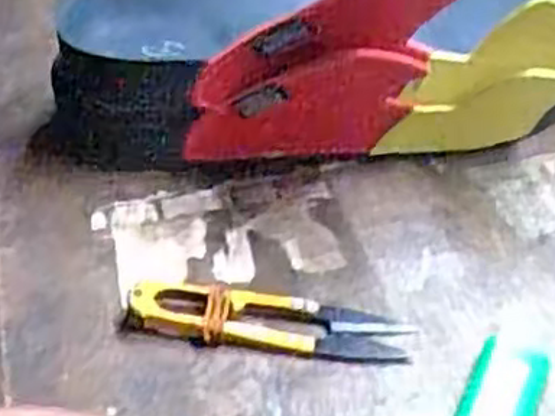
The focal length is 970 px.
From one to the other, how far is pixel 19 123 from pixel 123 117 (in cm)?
5.9

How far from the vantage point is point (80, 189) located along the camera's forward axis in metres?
0.410

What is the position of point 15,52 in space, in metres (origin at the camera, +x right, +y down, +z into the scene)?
(-0.132, -0.078, 0.482)

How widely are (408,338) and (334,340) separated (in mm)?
27

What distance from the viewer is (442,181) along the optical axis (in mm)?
412

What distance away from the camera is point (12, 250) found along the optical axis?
0.384 m

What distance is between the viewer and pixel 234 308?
0.354 m

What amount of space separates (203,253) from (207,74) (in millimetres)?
71

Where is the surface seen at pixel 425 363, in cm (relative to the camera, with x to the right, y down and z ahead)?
(5.2, 5.5, 34.4)

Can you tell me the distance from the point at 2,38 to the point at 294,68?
198mm

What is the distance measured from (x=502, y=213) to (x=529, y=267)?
30mm

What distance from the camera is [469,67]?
38.5cm

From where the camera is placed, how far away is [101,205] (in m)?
0.403

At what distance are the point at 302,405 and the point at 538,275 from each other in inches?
4.36

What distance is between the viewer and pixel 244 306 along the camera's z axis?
35.6 centimetres

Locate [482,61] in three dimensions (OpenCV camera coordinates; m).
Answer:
(0.081, -0.058, 0.384)

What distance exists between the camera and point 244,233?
0.393 metres

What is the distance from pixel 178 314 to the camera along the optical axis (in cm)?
35.0
